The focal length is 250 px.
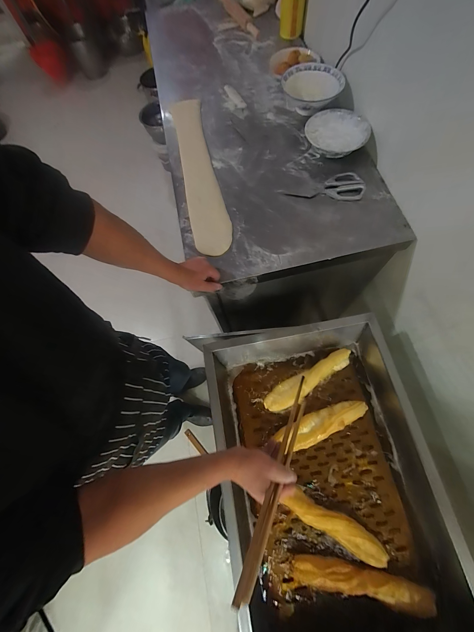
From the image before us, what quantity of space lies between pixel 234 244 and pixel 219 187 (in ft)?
0.66

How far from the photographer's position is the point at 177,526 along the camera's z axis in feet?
3.98

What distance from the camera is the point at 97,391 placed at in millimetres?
356

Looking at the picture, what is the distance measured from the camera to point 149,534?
1.25m

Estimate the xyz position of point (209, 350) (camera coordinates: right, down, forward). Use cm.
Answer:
(-7.7, 9.6, 69.4)

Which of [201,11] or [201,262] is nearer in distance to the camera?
[201,262]

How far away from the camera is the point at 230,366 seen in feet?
2.42

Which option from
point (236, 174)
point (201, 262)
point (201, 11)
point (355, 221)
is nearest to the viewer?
point (201, 262)

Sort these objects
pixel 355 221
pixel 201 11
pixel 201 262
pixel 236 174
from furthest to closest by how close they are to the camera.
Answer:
pixel 201 11, pixel 236 174, pixel 355 221, pixel 201 262

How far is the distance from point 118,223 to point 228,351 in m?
0.42

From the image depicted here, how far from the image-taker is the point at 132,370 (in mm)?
472

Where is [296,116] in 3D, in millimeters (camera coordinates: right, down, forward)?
(190, -643, 804)

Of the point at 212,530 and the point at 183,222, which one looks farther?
the point at 212,530

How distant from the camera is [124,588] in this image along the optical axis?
1166 millimetres

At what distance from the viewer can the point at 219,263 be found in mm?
656

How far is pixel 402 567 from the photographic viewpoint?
0.59 metres

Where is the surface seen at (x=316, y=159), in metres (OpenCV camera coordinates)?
(0.238, -0.467, 0.748)

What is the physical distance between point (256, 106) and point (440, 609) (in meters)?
1.41

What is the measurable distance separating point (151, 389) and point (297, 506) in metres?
0.43

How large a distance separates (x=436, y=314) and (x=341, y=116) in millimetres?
631

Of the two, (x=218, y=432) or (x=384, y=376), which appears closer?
(x=218, y=432)

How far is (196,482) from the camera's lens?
0.39m

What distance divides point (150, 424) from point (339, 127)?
969 mm
